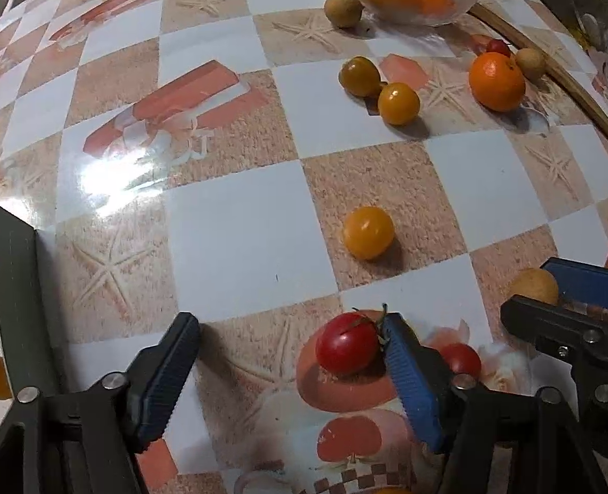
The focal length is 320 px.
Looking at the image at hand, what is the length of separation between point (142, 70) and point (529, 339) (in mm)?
249

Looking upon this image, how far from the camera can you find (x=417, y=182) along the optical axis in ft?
0.473

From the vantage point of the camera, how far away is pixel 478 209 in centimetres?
14.2

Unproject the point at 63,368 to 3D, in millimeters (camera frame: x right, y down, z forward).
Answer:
(-111, 58, 109)

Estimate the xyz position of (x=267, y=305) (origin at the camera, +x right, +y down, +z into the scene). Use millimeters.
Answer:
(-14, 24, 125)

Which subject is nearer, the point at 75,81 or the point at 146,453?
the point at 146,453

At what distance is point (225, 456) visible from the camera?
0.107 meters

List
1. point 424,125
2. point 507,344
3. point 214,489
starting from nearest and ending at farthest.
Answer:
point 214,489, point 507,344, point 424,125

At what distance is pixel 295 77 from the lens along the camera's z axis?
0.158 metres

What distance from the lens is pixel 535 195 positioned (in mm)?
148

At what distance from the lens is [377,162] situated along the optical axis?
146mm

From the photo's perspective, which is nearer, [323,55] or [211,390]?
[211,390]

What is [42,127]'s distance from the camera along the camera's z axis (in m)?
0.144

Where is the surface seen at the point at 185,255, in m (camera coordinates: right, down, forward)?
(-0.050, 0.004, 0.128)

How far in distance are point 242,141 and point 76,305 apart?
112 millimetres

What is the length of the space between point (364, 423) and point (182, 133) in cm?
15.8

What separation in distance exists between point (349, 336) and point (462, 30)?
24.3 centimetres

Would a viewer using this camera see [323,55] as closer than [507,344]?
No

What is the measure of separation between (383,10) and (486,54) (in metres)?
0.075

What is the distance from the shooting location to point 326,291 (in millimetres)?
128

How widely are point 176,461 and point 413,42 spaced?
0.891ft

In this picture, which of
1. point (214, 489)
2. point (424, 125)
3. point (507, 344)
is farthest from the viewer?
point (424, 125)

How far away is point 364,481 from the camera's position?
10.6 cm
